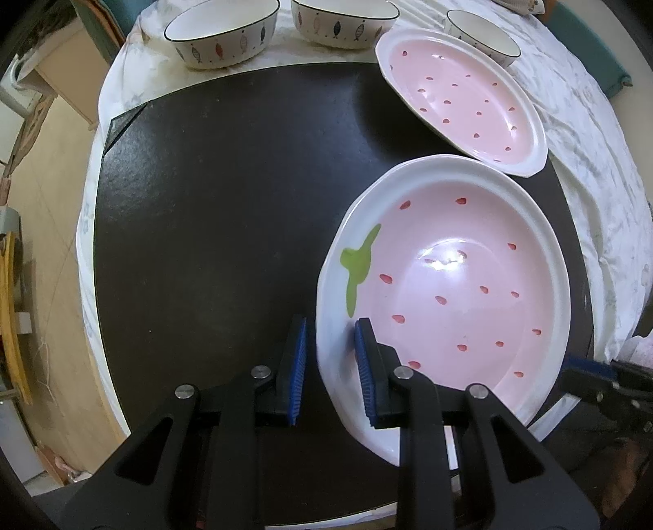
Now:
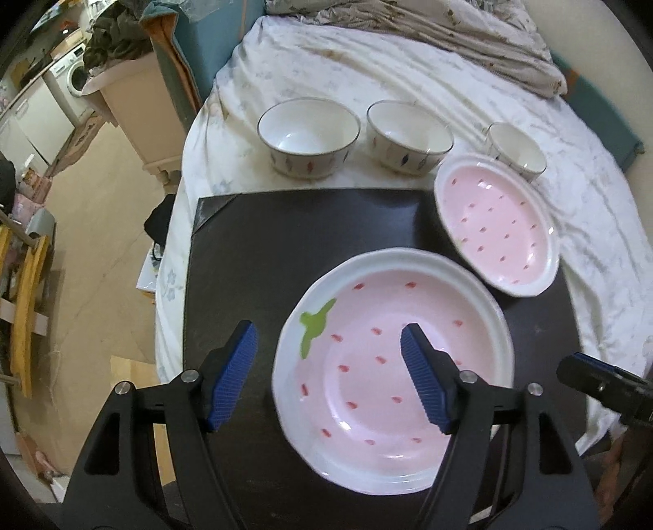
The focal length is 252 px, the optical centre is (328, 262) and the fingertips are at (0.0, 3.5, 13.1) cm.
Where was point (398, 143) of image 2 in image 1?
[325, 10]
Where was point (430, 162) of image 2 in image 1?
[370, 30]
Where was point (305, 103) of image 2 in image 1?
[218, 2]
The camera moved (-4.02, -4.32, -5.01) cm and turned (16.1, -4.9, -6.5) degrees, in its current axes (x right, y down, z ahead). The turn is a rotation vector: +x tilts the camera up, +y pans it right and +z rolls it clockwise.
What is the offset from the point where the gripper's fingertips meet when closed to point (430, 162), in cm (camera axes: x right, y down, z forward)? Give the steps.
Same point in image 1: (370, 30)
Lens distortion: too large to triangulate
Estimated depth: about 25.2 cm
Right of the camera: about 11.5 cm
Down from the camera: about -11.2 cm
From the fingertips = (right, down, depth) - fingertips = (11.5, -11.2, 25.2) - (0.0, 3.5, 13.1) = (11.5, -14.7, 12.1) cm
Would closing now pinch that exact spot? no
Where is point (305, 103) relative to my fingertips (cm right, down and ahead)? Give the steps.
Same point in image 1: (218, 2)
Lens distortion: too large to triangulate
Estimated depth: about 26.2 cm
Right of the camera: about -2.9 cm
Down from the camera: about -19.3 cm
From the fingertips = (right, down, depth) - fingertips = (-2.9, -19.3, 26.2) - (0.0, 3.5, 13.1) = (-2.9, -22.8, 13.1) cm
Would closing now pinch that exact spot? no
